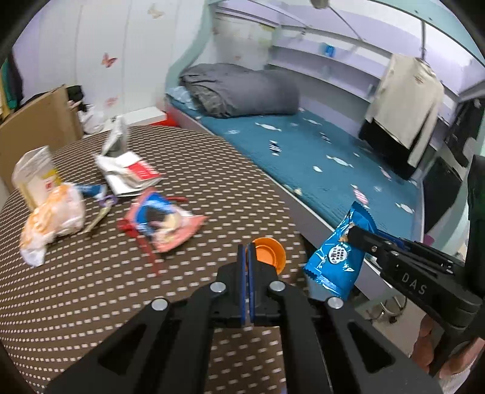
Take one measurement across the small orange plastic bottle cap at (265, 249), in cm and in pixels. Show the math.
Actual span ≈ 3.1 cm
Edge pixels: (252, 240), (286, 263)
Span in the image = sqrt((286 - 252)^2 + (263 - 240)^2) = 41 px
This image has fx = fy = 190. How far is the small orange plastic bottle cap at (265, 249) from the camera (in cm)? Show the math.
Depth = focal length * actual span / span in the image = 190 * 3.1 / 41 = 14.4 cm
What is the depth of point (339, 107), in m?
1.411
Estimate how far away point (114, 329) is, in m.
0.104
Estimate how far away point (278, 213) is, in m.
0.233
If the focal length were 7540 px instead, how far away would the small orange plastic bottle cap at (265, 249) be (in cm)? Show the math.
Depth = focal length * actual span / span in the image = 7540 * 3.1 / 41 = 570.1 cm
